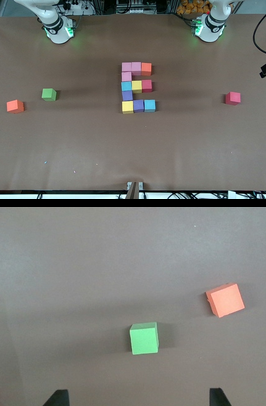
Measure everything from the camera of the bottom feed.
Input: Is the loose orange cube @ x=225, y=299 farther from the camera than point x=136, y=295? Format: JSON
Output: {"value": false}
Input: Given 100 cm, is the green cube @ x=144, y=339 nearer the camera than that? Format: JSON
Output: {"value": true}
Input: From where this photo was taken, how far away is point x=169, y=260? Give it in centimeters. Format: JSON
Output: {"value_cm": 57.3}
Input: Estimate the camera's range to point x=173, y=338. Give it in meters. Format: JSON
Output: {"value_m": 0.601}
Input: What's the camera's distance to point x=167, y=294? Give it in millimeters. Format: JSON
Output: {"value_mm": 586}
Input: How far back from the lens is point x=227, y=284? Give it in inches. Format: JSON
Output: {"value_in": 21.6}
